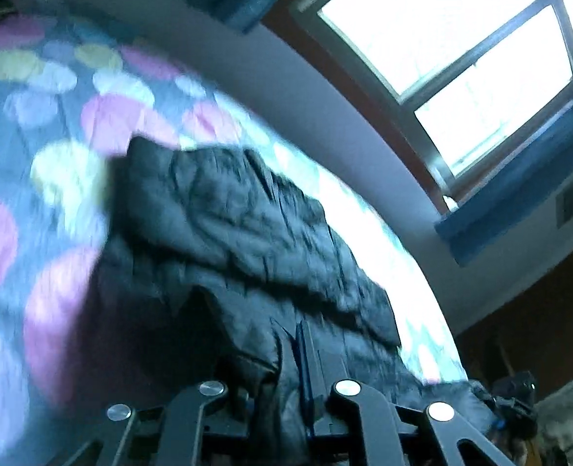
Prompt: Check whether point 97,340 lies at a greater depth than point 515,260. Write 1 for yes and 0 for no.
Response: 0

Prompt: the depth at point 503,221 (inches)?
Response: 44.3 inches

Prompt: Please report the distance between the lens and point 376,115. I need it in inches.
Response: 36.4 inches

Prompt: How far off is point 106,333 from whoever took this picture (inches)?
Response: 7.2 inches

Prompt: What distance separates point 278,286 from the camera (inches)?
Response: 13.5 inches

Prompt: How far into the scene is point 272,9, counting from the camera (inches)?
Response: 25.8 inches

